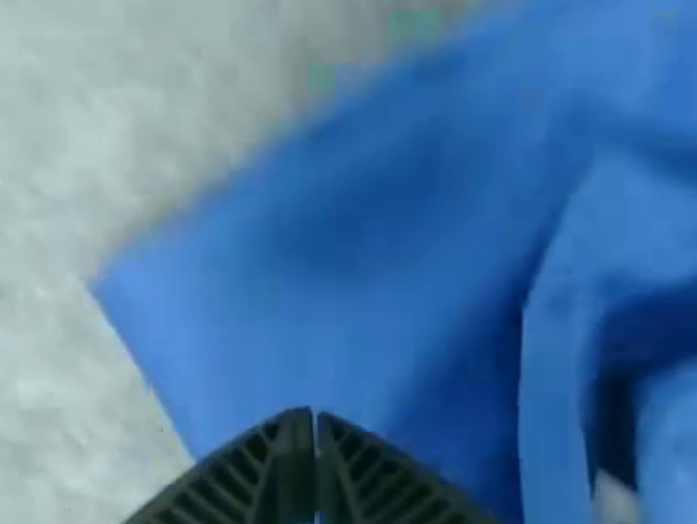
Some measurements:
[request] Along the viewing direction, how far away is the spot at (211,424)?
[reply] 17.5cm
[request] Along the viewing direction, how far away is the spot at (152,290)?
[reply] 16.9cm
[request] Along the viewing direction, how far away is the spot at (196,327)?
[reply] 17.0cm
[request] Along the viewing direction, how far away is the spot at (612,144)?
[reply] 16.4cm
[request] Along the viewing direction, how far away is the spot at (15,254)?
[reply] 17.1cm
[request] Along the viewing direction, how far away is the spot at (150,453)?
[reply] 18.3cm
